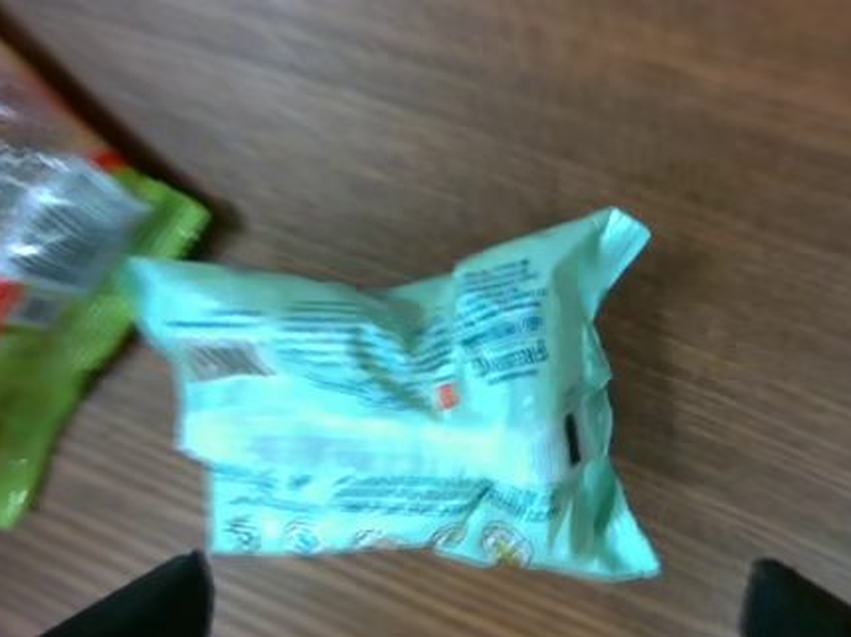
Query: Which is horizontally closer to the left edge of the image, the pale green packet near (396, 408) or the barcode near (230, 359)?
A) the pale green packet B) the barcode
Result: B)
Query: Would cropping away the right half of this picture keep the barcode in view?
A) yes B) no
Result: A)
